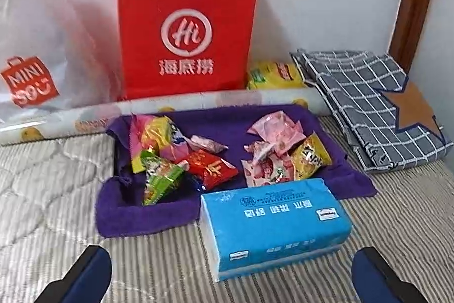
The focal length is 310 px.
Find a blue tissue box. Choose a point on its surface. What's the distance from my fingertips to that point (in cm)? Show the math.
Where the fingertips would meet: pixel (231, 242), depth ≈ 13.1 cm
Blue tissue box: pixel (262, 227), depth ≈ 30.7 cm
Ahead = object depth - fingertip depth = 30.7 - 13.1 = 17.6 cm
Right of the fingertips ≈ 3.2 cm
Down from the fingertips ≈ 3.1 cm
Straight-line distance = √(ahead² + right² + down²) = √(17.6² + 3.2² + 3.1²) = 18.2 cm
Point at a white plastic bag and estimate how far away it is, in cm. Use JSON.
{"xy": [30, 59], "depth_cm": 39.0}
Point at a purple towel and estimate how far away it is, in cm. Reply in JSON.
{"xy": [121, 214], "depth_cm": 33.6}
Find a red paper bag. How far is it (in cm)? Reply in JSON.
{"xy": [185, 16], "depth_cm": 46.0}
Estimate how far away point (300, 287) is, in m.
0.317
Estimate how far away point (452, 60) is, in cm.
56.6
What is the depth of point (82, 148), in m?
0.467
